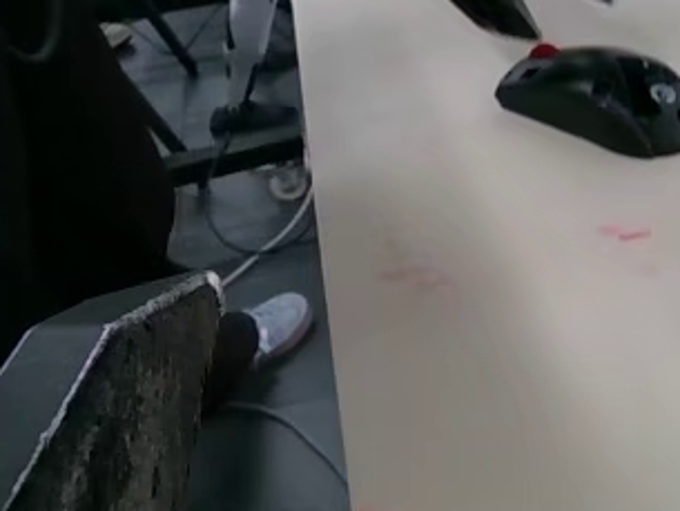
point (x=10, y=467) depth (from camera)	0.063 m.
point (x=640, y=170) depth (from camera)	0.400 m.
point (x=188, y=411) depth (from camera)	0.091 m.
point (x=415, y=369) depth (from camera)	0.325 m.
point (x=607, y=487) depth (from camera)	0.269 m.
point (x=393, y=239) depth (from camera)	0.388 m.
